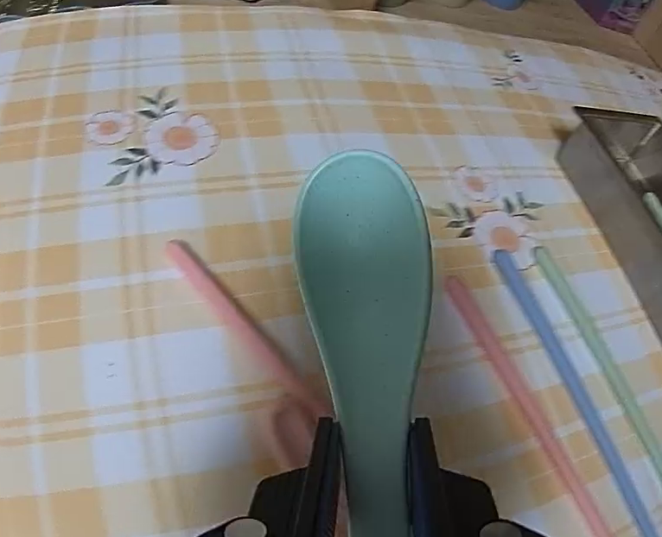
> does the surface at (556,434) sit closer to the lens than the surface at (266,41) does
yes
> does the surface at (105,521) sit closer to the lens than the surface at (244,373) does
yes
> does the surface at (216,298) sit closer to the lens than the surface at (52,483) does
no
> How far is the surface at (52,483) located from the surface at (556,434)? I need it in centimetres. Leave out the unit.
20.4
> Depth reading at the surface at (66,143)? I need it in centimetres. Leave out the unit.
23.9
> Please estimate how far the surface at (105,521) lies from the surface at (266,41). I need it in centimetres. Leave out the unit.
28.4
